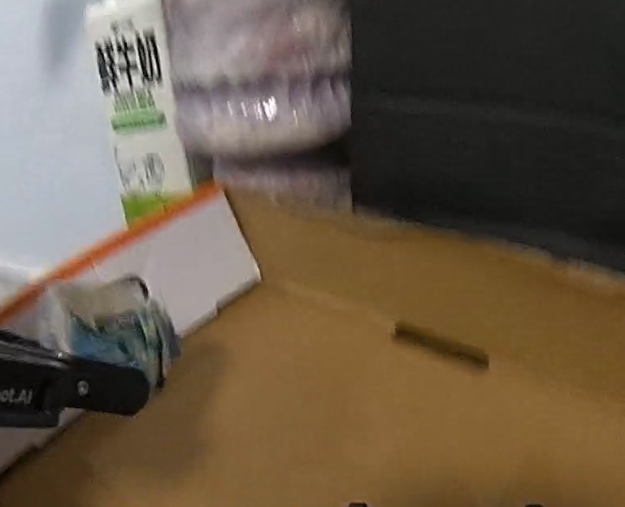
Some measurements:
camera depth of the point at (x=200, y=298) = 0.370m.
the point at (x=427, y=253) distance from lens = 0.277m.
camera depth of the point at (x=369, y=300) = 0.323m.
